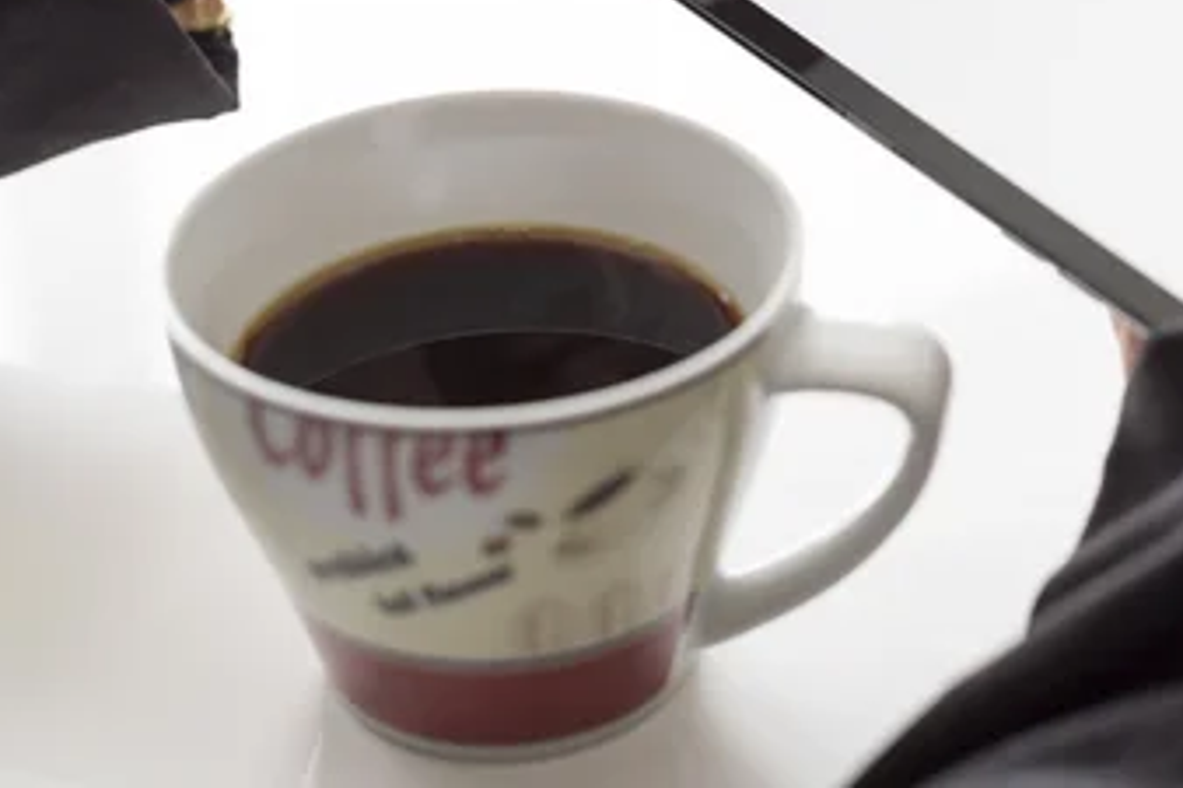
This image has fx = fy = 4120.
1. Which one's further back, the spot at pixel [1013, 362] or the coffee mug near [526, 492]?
It would be the spot at pixel [1013, 362].
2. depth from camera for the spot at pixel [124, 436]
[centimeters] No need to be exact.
The depth is 80 cm.
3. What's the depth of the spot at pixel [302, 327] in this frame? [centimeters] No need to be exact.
It's roughly 72 cm from the lens.
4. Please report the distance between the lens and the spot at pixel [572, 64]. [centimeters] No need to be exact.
About 92 cm from the camera.
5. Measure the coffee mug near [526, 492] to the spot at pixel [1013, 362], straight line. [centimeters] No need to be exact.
approx 18 cm
